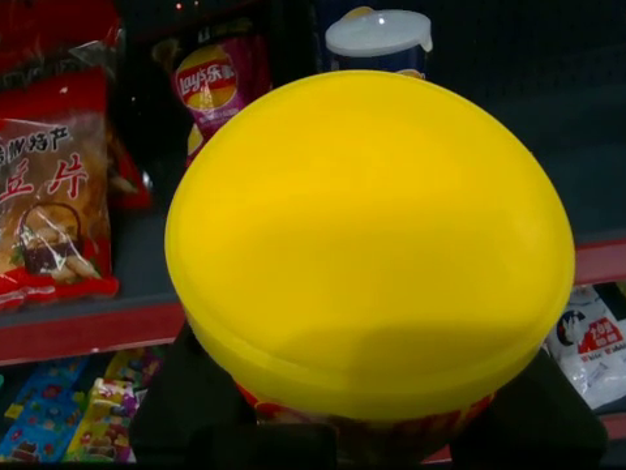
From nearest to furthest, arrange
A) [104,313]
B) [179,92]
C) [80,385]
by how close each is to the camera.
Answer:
[104,313] < [179,92] < [80,385]

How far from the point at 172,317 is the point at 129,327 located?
1.66 inches

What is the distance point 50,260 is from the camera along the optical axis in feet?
1.313

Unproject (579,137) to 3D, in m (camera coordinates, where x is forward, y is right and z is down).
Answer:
(0.516, 0.322, -0.117)

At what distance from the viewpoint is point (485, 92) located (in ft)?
1.951

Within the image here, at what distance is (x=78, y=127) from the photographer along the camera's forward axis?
0.453 meters

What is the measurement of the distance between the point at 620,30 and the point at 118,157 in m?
0.664

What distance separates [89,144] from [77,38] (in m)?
0.148

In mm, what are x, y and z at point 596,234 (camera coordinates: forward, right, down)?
(382, 255, -1)

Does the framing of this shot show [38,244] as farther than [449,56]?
No

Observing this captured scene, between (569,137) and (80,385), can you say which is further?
(80,385)

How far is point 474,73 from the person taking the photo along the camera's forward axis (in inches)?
22.79

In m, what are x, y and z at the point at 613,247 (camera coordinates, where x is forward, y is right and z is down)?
(0.369, 0.261, 0.011)

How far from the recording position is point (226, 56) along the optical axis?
18.95 inches

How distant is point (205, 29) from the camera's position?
1.616 ft

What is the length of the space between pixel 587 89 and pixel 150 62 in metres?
0.582

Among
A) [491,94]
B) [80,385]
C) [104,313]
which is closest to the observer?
[104,313]

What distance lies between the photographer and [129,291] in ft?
1.337

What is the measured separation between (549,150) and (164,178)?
0.473 meters

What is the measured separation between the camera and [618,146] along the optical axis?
492 mm

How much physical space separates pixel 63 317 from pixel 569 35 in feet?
2.239

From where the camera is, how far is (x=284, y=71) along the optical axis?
0.546m

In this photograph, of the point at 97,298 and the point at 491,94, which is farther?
the point at 491,94
